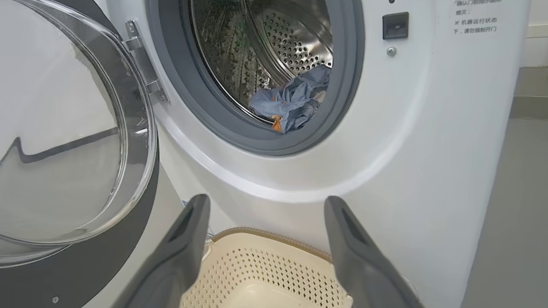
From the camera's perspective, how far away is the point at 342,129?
1.154ft

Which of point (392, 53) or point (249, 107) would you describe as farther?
point (249, 107)

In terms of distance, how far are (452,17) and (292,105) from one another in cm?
25.8

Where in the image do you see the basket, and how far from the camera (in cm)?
(264, 238), 51.7 cm

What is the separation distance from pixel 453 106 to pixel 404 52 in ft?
0.210

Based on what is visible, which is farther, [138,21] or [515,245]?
[515,245]

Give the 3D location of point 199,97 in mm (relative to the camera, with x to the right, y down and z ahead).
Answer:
(-124, -95, 476)

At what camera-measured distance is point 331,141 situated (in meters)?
0.370

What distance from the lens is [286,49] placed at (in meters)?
0.673

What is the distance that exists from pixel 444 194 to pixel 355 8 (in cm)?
20.7

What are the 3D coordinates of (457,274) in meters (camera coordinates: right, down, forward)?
(0.221, 0.145, 0.352)

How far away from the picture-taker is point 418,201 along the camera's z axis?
32.8cm

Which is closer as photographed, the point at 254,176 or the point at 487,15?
the point at 487,15

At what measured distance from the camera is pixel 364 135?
1.110 ft

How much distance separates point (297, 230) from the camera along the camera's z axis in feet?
1.569

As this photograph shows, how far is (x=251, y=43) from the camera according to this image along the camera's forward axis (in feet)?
2.153

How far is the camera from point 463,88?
0.805ft

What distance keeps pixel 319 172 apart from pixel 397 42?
0.640 ft
